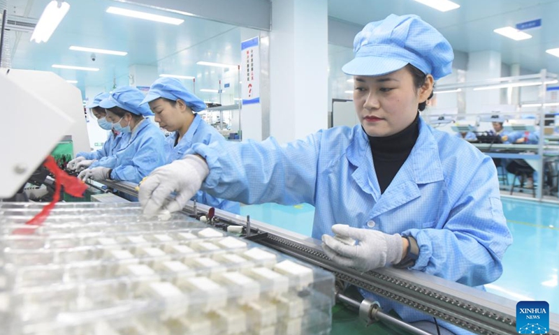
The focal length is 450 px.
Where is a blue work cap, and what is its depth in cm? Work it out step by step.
Location: (400, 47)
Edges: (354, 49), (451, 47)
Size in pixels = sqrt((451 - 354)^2 + (49 - 47)^2) = 97 px
Physical size ≈ 23.9 cm
Distance = focal length * physical size / size in pixels = 450 * 23.9 / 97 = 110.9 cm
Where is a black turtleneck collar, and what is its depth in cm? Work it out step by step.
Location: (393, 152)
Edges: (376, 178), (418, 112)
Size in pixels = sqrt((418 - 376)^2 + (178 - 112)^2) = 78 px
Physical size ≈ 21.6 cm
Distance = focal length * physical size / size in pixels = 450 * 21.6 / 78 = 124.6 cm
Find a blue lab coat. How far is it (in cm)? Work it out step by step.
Location: (185, 144)
Edges: (188, 128), (221, 209)
Size in pixels = sqrt((221 - 188)^2 + (209 - 128)^2) = 87 px
Physical size ≈ 42.5 cm
Distance = focal length * physical size / size in pixels = 450 * 42.5 / 87 = 219.8 cm
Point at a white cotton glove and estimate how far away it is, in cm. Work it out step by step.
Location: (365, 248)
Edges: (322, 244), (401, 251)
Size in pixels = sqrt((401 - 322)^2 + (251 - 244)^2) = 79 px
Physical size ≈ 16.6 cm
Distance = focal length * physical size / size in pixels = 450 * 16.6 / 79 = 94.6 cm
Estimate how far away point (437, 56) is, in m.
1.137
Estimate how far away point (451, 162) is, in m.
1.159
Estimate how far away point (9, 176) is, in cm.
64.4
